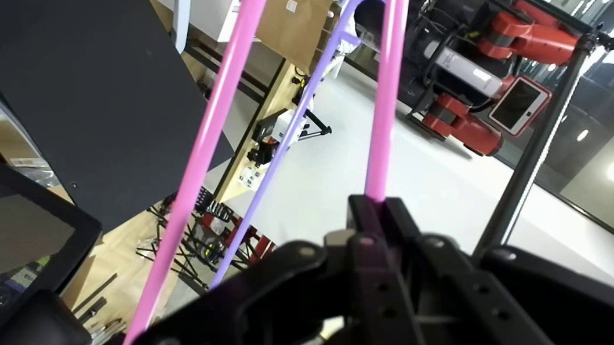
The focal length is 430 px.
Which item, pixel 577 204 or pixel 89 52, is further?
pixel 577 204

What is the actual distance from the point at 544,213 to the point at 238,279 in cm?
270.0

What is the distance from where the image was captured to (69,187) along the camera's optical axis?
0.845 metres

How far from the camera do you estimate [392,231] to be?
147 millimetres

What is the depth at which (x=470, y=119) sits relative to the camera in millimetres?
2350

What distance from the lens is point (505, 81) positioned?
7.157 ft

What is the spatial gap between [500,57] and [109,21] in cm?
186.5

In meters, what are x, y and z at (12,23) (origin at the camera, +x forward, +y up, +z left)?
(0.823, 0.291, 0.573)

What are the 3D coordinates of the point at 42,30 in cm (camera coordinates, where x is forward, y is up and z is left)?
(85.9, 28.9, 53.7)

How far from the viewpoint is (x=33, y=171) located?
5.797ft

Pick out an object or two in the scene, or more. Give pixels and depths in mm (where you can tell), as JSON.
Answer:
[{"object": "pink hanger", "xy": [195, 164]}, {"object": "rail", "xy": [539, 147], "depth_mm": 491}, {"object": "lilac hanger", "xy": [273, 164]}]

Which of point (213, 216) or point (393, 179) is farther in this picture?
point (213, 216)

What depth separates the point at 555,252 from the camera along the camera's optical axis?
2.158 meters

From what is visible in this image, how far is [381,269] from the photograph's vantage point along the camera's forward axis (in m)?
0.106

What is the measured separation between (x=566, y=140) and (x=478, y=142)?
3.299ft

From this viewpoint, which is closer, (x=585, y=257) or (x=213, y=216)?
(x=585, y=257)

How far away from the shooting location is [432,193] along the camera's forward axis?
2279mm

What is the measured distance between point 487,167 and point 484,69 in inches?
25.89
